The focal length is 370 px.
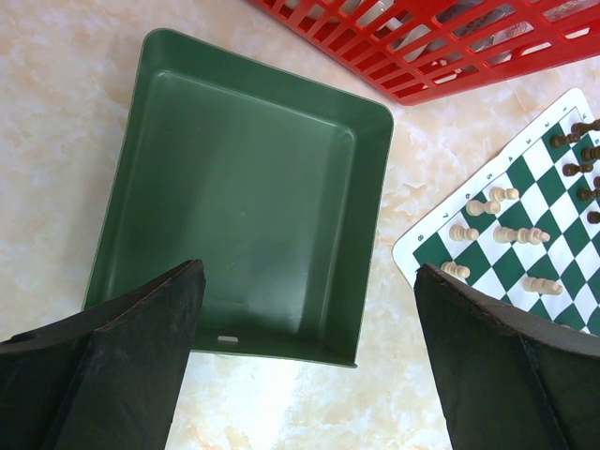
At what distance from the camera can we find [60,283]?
257mm

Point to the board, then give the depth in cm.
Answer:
(441,249), 37.0 cm

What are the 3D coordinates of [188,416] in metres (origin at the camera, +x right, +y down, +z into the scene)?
(-0.091, 0.151, 0.286)

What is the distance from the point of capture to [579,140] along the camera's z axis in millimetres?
422

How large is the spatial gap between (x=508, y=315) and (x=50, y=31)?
1.065 feet

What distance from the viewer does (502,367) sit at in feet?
0.266

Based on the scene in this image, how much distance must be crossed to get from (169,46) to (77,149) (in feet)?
0.326

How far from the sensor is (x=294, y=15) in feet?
0.929

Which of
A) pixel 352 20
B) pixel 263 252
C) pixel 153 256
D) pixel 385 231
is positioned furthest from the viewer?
pixel 385 231

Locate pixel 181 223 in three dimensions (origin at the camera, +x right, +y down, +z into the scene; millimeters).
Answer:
(-96, -2, 284)

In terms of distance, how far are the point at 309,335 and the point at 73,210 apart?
208 millimetres

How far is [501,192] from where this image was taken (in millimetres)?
385

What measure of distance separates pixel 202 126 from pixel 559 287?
0.385 m

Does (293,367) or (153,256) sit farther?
(293,367)

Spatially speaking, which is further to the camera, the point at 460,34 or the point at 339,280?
the point at 339,280

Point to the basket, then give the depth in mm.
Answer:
(441, 56), 253 mm

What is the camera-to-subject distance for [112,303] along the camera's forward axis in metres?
0.099

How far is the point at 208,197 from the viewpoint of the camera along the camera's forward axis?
0.957 feet

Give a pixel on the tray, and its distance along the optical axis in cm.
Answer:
(233, 178), 29.9 cm

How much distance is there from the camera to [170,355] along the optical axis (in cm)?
11.5
